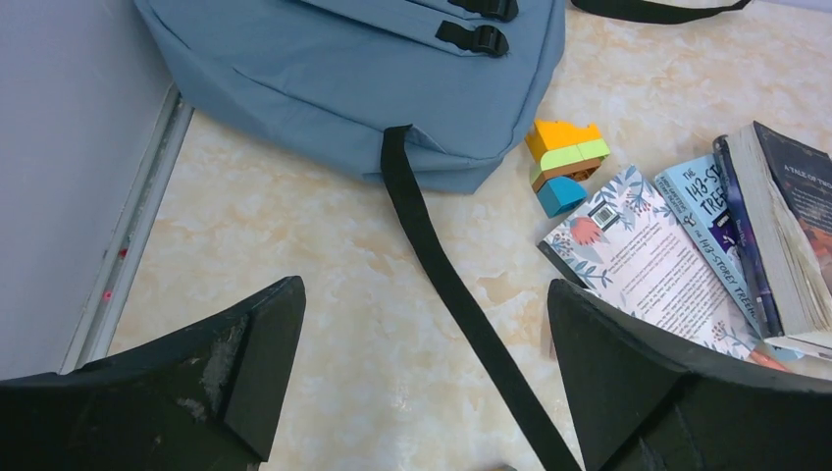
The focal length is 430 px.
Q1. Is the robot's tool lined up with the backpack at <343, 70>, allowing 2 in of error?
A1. no

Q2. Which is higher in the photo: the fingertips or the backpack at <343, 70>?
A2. the backpack at <343, 70>

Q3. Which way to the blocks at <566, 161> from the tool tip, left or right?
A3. right

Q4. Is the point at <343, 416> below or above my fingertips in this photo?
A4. below

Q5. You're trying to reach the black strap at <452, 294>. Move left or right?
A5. right

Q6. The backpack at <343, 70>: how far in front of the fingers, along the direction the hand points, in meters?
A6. 0.29 m

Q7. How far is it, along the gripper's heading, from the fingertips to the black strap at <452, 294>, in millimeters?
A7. 127 mm

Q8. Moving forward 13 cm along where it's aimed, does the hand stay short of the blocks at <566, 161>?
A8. yes

